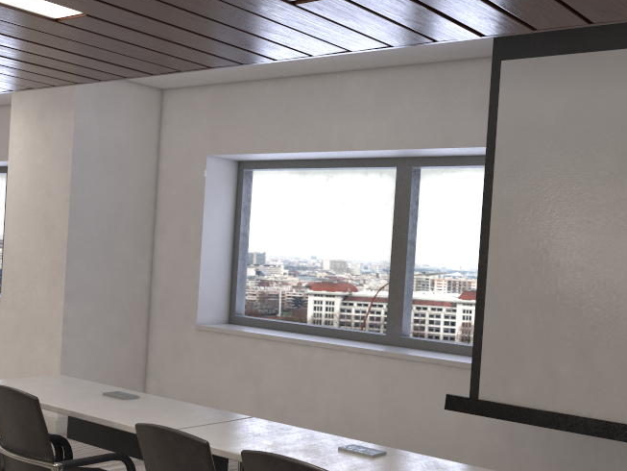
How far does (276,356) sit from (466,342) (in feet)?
4.96

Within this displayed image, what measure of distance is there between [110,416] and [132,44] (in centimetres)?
169

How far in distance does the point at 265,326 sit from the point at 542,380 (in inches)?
124

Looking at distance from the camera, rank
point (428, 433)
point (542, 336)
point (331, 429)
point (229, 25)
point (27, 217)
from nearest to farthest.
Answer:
point (229, 25)
point (542, 336)
point (428, 433)
point (331, 429)
point (27, 217)

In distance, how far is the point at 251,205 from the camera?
7.46m

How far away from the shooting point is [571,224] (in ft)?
14.7

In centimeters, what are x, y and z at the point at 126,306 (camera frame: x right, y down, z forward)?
(-160, 61, 739)

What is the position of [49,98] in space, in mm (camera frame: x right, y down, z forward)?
(-2157, -1115, 7174)

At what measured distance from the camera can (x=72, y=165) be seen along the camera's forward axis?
22.8ft

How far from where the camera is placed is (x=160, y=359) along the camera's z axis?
24.5 feet

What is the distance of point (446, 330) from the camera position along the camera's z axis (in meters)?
6.14

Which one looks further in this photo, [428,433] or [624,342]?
[428,433]

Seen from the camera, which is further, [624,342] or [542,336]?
[542,336]

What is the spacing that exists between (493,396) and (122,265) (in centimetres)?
377

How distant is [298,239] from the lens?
7.10 metres

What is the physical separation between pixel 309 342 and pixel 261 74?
2097 mm

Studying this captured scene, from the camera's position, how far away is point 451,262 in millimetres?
6149

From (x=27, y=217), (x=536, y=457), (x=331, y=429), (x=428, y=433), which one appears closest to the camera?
(x=536, y=457)

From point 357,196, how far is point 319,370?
1407mm

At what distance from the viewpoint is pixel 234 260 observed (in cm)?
748

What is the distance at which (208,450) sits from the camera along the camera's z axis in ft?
9.31

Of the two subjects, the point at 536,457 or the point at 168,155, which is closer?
the point at 536,457

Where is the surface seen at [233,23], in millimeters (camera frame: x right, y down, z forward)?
(-316, -845, 3479)
